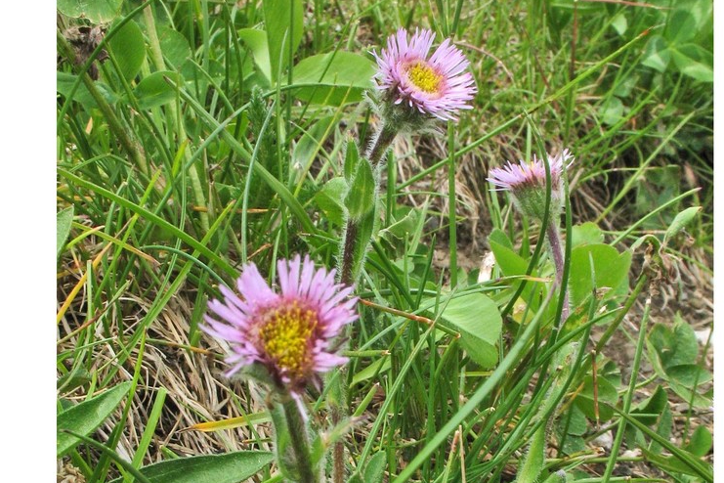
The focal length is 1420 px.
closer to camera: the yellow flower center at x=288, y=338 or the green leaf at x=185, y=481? the yellow flower center
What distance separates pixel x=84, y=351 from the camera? 338 mm
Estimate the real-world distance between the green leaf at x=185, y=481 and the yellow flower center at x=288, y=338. 87 mm
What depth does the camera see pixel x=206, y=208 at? 369 mm
